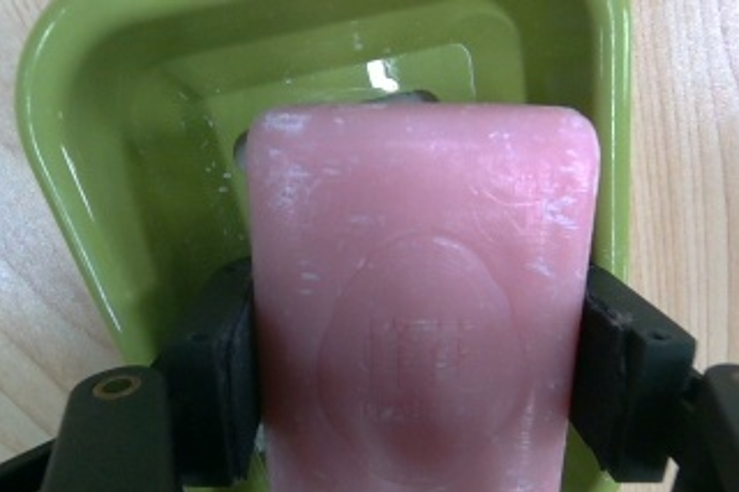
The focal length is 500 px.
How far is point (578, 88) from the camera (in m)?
0.088
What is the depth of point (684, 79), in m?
0.123
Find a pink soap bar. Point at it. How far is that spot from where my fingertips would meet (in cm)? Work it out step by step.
Where the fingertips would meet: pixel (417, 306), depth ≈ 11.2 cm
Pink soap bar: pixel (421, 202), depth ≈ 6.9 cm
Forward = object depth − fingertip depth = 6.9 − 11.2 = -4.3 cm
Right of the fingertips ≈ -0.3 cm
Down from the fingertips ≈ -1.7 cm
Straight-line distance = √(forward² + right² + down²) = √((-4.3)² + (-0.3)² + (-1.7)²) = 4.6 cm
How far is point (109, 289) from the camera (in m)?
0.076
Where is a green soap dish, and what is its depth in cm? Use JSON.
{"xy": [153, 75], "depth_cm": 8.6}
